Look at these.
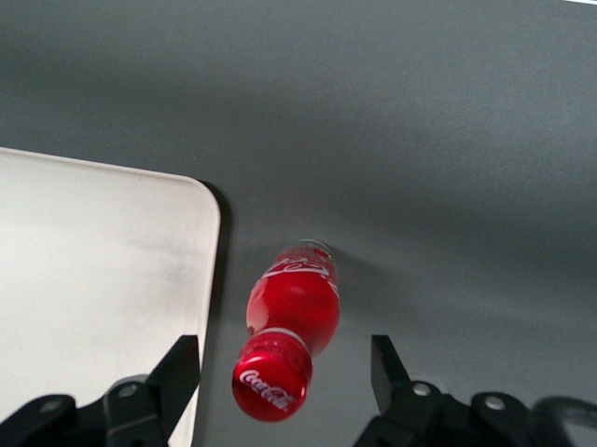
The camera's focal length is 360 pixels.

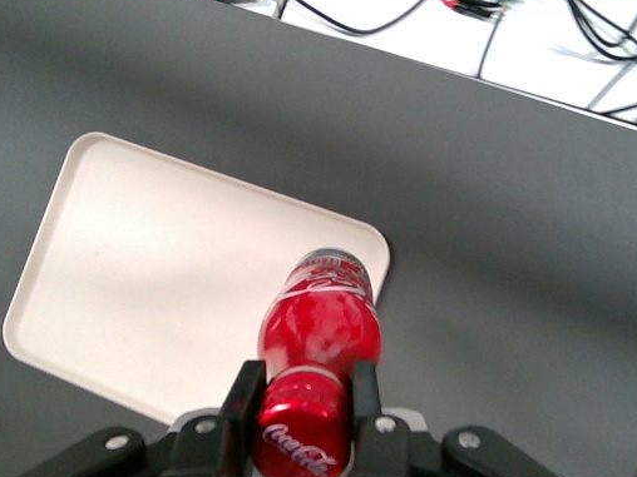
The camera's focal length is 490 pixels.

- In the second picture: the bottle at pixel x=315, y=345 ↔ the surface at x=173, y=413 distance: 416 millimetres
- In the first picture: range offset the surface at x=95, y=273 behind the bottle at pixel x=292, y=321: 168 millimetres
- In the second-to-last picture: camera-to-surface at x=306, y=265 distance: 194 millimetres
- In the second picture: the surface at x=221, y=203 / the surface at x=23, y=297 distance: 249 millimetres
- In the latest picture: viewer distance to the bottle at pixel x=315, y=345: 159 millimetres
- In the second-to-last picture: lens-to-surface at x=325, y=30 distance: 287 millimetres
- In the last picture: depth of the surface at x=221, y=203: 527 millimetres
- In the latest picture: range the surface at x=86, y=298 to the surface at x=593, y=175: 553 millimetres
